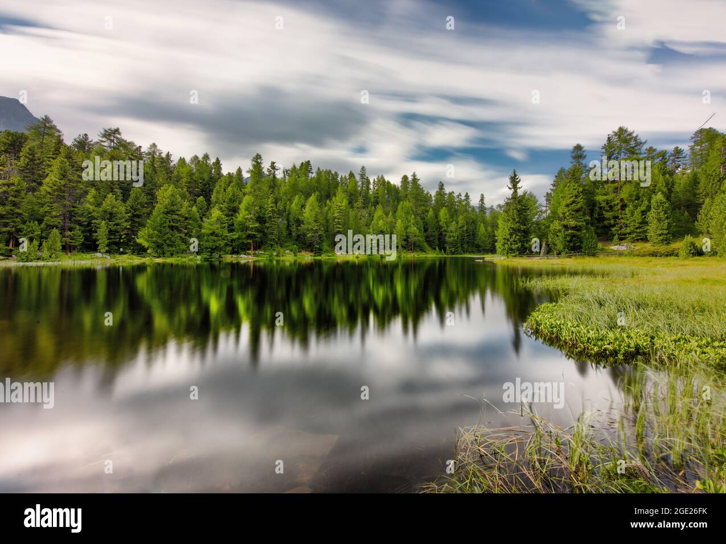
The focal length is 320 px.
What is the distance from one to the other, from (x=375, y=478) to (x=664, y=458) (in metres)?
5.07

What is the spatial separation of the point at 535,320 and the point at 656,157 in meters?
90.8

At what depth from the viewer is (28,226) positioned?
53.2 meters

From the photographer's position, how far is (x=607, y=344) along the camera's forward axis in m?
11.6

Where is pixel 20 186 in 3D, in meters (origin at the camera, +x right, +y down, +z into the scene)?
(-58.07, -14.40, 54.66)

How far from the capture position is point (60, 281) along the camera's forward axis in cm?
3064

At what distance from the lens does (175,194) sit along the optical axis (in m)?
71.4

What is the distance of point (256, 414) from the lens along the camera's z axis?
27.0ft

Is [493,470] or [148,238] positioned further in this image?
[148,238]

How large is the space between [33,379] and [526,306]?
24.5m

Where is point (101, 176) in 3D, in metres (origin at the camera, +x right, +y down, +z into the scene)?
(-54.18, -19.75, 66.76)

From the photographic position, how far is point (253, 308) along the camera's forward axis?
70.2ft

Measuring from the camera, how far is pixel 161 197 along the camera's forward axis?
71809 millimetres

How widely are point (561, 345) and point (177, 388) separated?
572 inches

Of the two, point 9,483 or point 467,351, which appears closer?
point 9,483

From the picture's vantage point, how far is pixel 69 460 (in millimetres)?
6381

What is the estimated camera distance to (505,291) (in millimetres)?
29192

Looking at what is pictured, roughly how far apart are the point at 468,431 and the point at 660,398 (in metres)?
4.88

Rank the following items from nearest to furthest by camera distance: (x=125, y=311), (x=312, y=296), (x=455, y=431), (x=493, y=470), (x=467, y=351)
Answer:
(x=493, y=470), (x=455, y=431), (x=467, y=351), (x=125, y=311), (x=312, y=296)

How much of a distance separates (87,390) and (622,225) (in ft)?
281

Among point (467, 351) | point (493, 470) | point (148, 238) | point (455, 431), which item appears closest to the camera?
point (493, 470)

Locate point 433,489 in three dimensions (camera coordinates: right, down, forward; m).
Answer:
(1.14, 3.51, 5.15)

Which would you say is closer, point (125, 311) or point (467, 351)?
point (467, 351)
